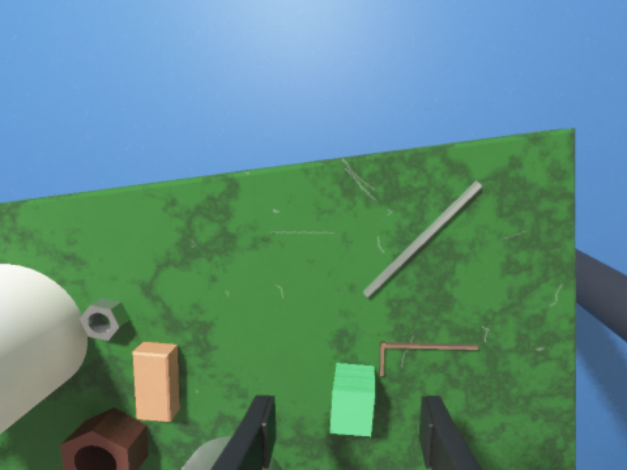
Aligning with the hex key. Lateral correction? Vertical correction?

1.5 inches to the right, 0.1 inches up.

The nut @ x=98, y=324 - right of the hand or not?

No.

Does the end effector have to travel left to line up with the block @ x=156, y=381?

Yes.

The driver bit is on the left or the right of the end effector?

Right.

